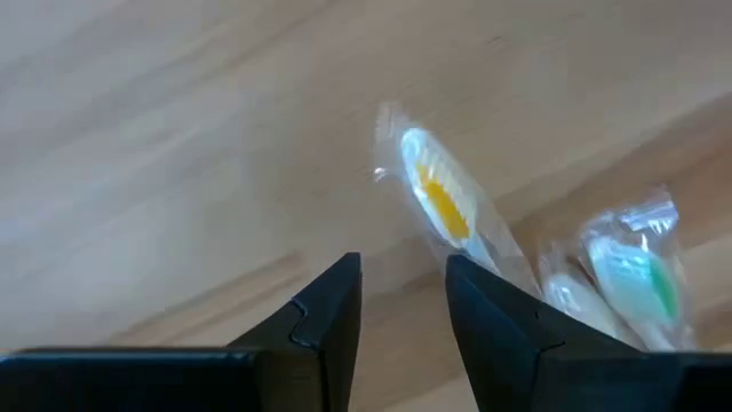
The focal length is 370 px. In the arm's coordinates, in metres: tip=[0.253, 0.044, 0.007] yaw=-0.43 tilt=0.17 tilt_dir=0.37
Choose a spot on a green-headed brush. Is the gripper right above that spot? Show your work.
Green-headed brush: pixel (635, 269)
Spot straight below the gripper: (400, 269)
Offset right in the image ~ 0.072 m
Offset up in the image ~ -0.001 m
Image right, in the arm's axes = (cos(yaw), sin(yaw)) = (cos(-0.43), sin(-0.43)) = (0.909, -0.417)
Image up, in the arm's axes = (-sin(yaw), cos(yaw)) = (0.417, 0.909)
Move = offset right * image right + offset up * image up = 0.072 * (0.909, -0.417) + (-0.001) * (0.417, 0.909) = (0.065, -0.031) m
New position = tip + move = (0.253, 0.044) + (0.065, -0.031) = (0.318, 0.013) m
Length of the move = sqrt(0.065**2 + (-0.031)**2) = 0.072 m
Lined up (within 0.02 m)? 0.072 >= 0.02, so no
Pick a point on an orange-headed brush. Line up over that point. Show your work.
Orange-headed brush: pixel (440, 200)
Spot straight below the gripper: (400, 269)
Offset right in the image ~ 0.011 m
Offset up in the image ~ 0.022 m
Image right, in the arm's axes = (cos(yaw), sin(yaw)) = (cos(-0.43), sin(-0.43)) = (0.909, -0.417)
Image up, in the arm's axes = (-sin(yaw), cos(yaw)) = (0.417, 0.909)
Move = offset right * image right + offset up * image up = 0.011 * (0.909, -0.417) + 0.022 * (0.417, 0.909) = (0.019, 0.015) m
New position = tip + move = (0.253, 0.044) + (0.019, 0.015) = (0.272, 0.059) m
Length of the move = sqrt(0.019**2 + 0.015**2) = 0.024 m
Already lined up (within 0.02 m)? 0.024 >= 0.02, so no
